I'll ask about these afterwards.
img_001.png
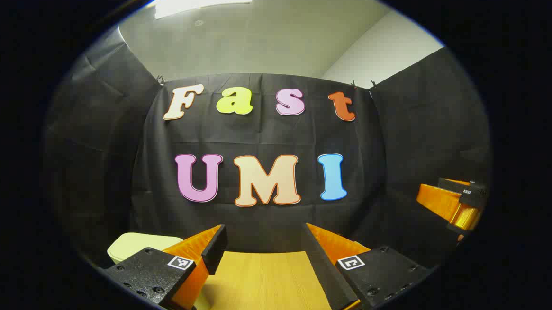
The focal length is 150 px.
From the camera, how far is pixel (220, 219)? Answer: 27.9 inches.
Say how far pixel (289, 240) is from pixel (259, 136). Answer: 27.5 inches.
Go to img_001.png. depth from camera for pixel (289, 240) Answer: 28.6 inches.
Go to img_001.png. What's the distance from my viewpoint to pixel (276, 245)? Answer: 28.2 inches.
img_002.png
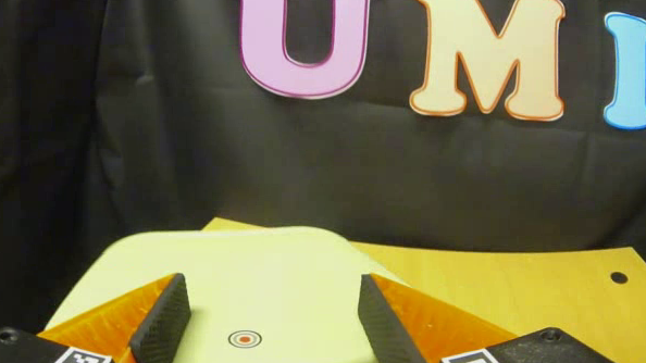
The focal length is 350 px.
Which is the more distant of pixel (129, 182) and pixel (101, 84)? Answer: Pixel (129, 182).
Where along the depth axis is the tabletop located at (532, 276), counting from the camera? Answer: 27.1 inches.
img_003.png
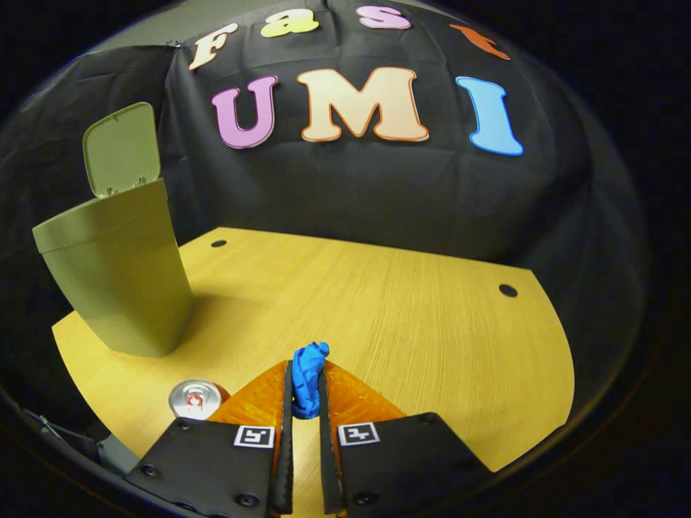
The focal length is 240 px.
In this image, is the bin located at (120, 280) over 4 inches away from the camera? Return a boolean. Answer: True
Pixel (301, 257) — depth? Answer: 21.9 inches.
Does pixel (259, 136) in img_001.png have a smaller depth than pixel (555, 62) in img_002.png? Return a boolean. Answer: False
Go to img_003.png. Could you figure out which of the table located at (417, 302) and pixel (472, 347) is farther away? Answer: The table located at (417, 302).
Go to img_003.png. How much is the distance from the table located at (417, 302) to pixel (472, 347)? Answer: 5.4 inches.
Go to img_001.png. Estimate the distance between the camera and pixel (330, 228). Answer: 26.2 inches.
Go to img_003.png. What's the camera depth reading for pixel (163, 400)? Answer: 6.7 inches.
